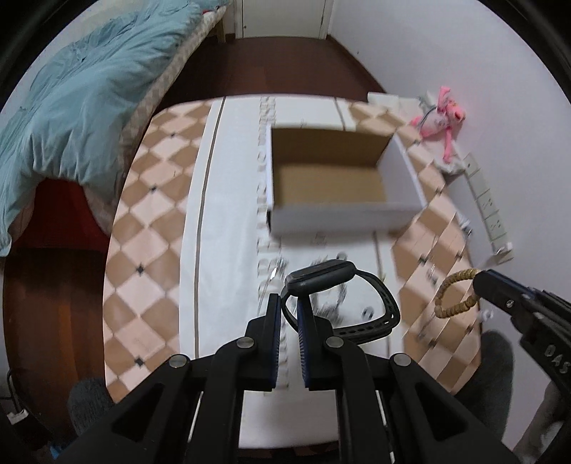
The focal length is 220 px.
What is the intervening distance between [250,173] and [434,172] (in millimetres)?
338

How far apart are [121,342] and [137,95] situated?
0.512 metres

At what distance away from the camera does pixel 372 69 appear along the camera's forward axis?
1.094 meters

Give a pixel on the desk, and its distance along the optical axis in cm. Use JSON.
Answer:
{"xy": [221, 250], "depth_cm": 25.7}

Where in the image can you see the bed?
[71, 100]

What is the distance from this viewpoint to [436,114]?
24.48 inches

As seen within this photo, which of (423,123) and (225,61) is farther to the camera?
(225,61)

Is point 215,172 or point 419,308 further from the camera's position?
point 215,172

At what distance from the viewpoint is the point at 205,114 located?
343 mm

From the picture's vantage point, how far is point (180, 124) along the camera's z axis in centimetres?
33.1

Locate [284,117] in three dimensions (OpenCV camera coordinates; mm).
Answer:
(-4, -225, 347)

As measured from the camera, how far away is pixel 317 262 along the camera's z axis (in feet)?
0.854

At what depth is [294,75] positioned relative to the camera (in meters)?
1.158

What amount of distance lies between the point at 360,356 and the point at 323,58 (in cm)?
203.1

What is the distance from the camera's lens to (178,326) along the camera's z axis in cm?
22.1

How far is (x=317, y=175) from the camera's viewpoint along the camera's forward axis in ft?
0.991

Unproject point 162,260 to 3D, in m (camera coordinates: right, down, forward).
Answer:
(-0.158, 0.022, 0.246)

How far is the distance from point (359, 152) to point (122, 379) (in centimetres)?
46.3

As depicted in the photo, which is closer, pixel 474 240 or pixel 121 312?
pixel 121 312
